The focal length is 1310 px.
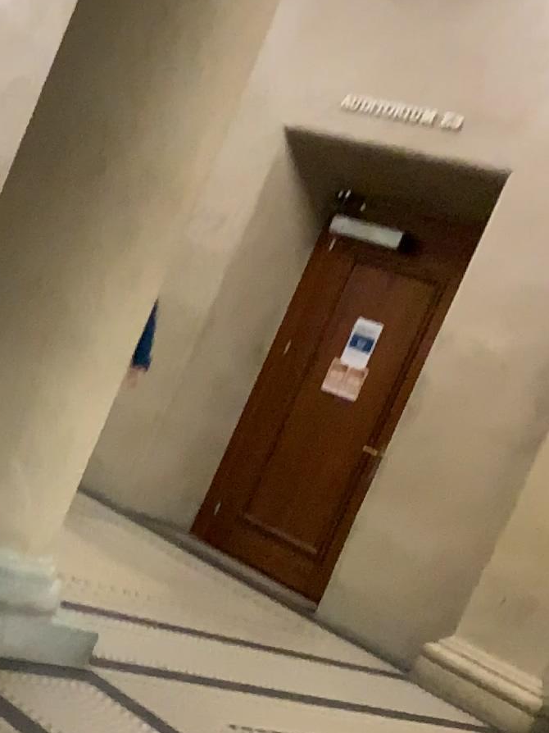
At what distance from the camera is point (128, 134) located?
3633 mm

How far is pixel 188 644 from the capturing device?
460 cm

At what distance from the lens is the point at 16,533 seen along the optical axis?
366 centimetres

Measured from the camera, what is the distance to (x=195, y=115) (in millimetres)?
3685

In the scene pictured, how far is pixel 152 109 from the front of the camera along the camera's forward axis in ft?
12.0

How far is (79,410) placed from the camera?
3.73 meters
